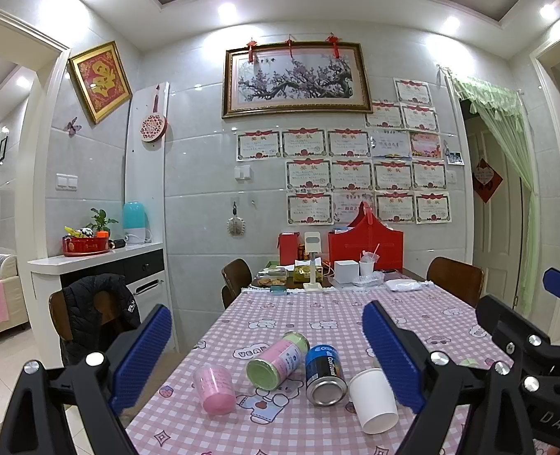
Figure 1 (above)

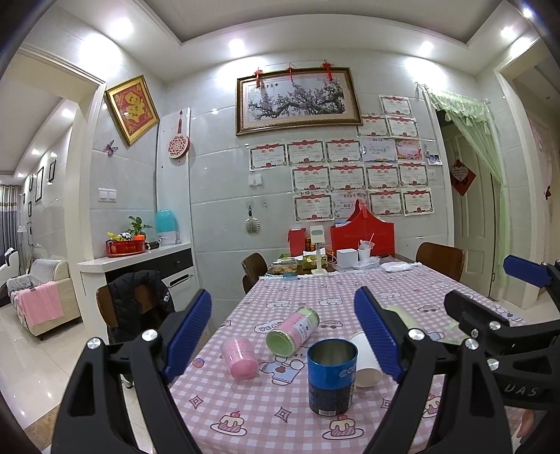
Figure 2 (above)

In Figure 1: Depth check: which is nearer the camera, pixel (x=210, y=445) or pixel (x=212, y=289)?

pixel (x=210, y=445)

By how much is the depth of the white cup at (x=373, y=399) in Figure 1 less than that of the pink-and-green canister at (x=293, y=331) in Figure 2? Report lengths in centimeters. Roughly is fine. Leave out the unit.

13

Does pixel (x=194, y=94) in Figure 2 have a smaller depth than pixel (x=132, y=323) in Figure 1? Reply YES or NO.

NO

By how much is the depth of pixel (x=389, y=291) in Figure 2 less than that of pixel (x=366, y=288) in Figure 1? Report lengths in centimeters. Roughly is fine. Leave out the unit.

29

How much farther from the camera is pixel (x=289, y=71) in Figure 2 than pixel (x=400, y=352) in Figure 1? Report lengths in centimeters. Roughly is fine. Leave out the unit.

133

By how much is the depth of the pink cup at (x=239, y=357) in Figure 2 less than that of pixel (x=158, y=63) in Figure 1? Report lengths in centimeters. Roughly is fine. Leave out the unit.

123

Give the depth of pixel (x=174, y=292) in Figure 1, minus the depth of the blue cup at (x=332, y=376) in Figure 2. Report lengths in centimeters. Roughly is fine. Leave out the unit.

140

